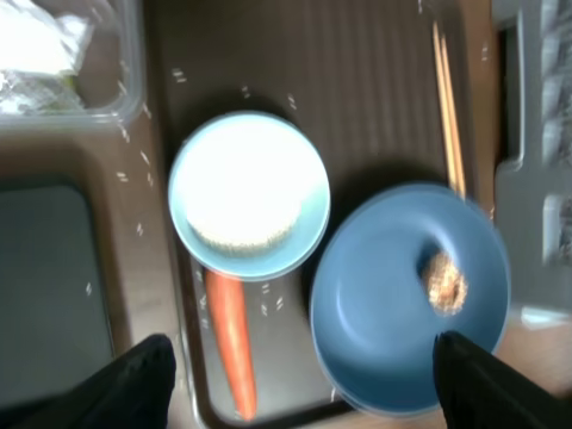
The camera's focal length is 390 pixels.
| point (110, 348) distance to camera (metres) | 0.310 |
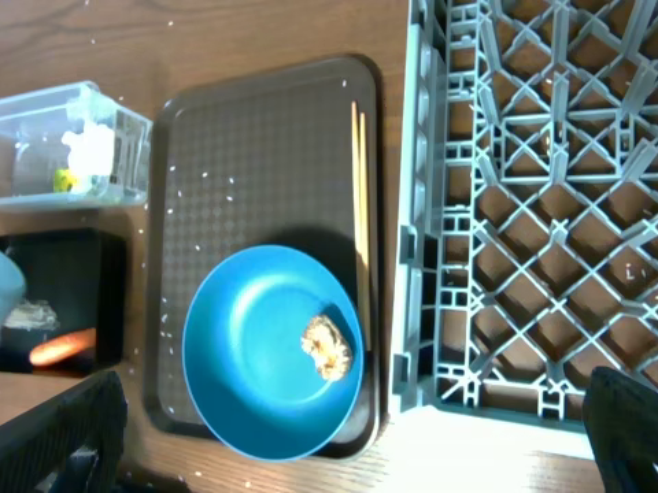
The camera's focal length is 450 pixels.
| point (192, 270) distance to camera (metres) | 0.537 |
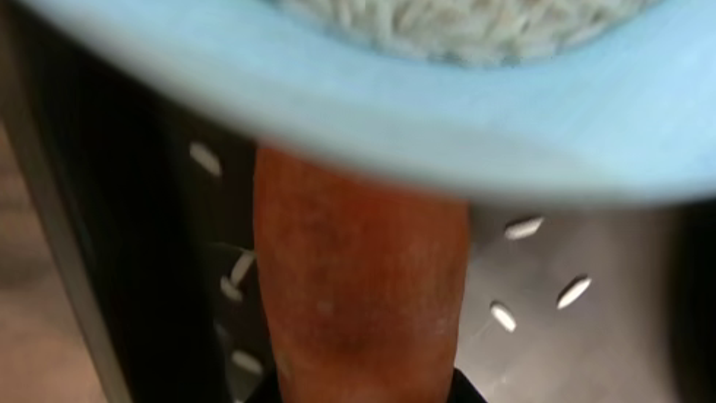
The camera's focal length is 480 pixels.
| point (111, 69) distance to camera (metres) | 0.072 |
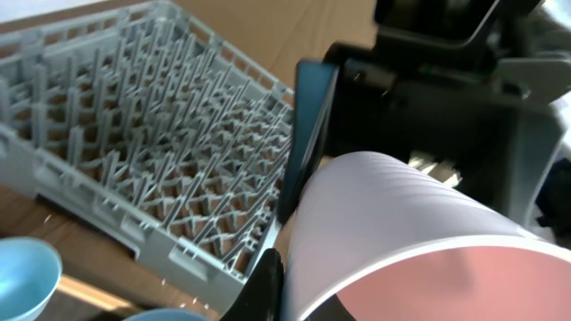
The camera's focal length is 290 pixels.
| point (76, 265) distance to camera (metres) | 0.358 |
